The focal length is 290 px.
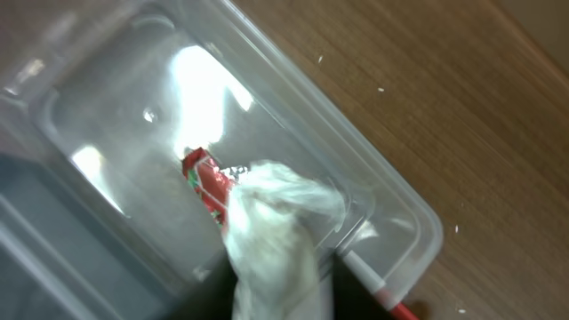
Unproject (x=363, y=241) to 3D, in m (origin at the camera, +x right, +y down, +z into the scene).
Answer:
(0.076, 0.079, 0.283)

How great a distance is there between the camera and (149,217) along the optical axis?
0.876ft

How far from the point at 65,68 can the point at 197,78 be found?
125 millimetres

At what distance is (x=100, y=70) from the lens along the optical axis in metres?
0.27

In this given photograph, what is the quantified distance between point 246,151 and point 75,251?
0.18 m

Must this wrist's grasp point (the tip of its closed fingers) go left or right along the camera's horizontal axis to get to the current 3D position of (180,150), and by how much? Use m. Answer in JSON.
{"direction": "left", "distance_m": 0.099}

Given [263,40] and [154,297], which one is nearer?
[154,297]

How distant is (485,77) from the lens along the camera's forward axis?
1.002ft

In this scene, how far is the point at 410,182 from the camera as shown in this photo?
0.29 meters

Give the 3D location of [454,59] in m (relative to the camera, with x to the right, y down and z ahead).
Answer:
(0.180, -0.108, 0.304)

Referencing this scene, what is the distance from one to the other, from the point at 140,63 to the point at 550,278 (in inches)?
18.39

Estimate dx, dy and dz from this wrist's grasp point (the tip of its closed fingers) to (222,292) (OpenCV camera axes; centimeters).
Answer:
(-1.3, -0.4, -3.0)

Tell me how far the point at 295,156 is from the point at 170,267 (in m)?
0.15

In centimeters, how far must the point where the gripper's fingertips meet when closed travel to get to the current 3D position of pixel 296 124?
20.2

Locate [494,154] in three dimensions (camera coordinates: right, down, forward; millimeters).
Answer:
(220, -7, 300)

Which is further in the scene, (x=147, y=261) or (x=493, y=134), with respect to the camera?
(x=493, y=134)

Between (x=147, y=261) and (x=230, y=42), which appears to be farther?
(x=230, y=42)

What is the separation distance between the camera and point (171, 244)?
266mm

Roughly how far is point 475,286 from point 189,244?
285 millimetres

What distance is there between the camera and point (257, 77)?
28.7cm

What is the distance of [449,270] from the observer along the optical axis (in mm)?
287

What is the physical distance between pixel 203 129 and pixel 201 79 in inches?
1.94

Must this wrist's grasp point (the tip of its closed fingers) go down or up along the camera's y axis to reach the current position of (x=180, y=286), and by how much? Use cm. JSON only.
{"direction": "down", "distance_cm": 8.2}

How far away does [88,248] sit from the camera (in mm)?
260

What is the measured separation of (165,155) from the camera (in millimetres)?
273
